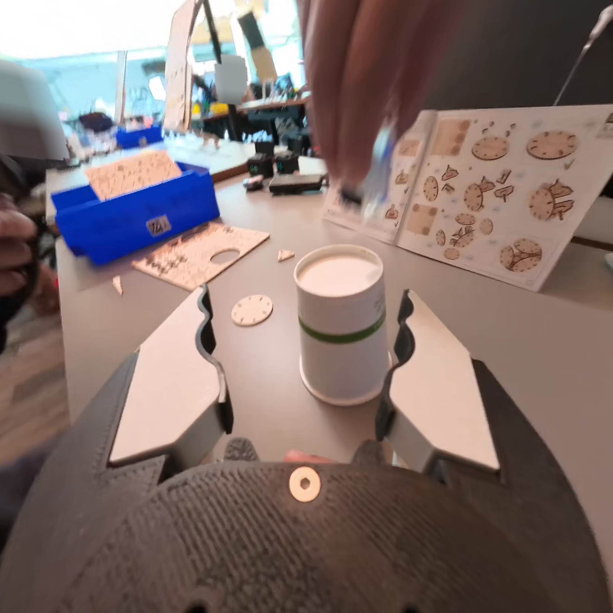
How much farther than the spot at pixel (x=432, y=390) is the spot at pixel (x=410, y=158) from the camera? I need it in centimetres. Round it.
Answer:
28 cm.
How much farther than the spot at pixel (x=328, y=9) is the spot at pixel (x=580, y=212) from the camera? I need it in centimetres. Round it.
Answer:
15 cm.
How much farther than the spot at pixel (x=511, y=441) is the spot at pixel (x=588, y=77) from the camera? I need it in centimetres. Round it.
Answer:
18 cm.
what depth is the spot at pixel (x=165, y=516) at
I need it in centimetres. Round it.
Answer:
5 cm.
